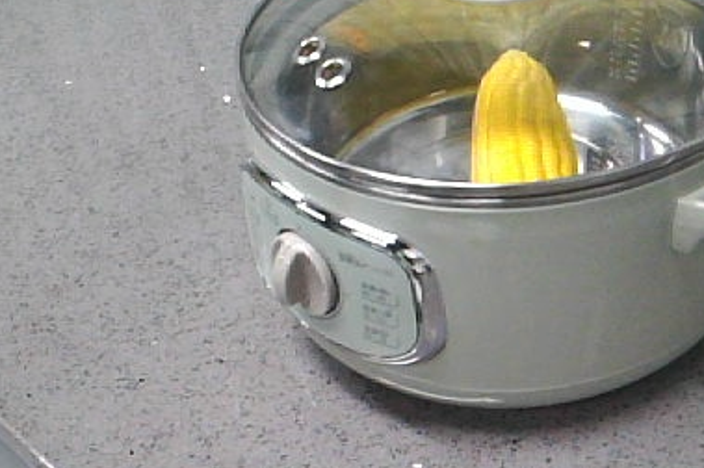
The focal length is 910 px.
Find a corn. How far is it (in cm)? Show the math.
Location: (522, 142)
Edges: (474, 117), (565, 117)
Size in pixels = 565 - 474 = 91 px
Actual size ≈ 4.5 cm
Distance = focal length × actual size / size in pixels = 910 × 4.5 / 91 = 45.0 cm
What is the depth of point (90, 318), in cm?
51.4
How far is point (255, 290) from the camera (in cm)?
51.5
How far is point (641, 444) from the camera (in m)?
0.41
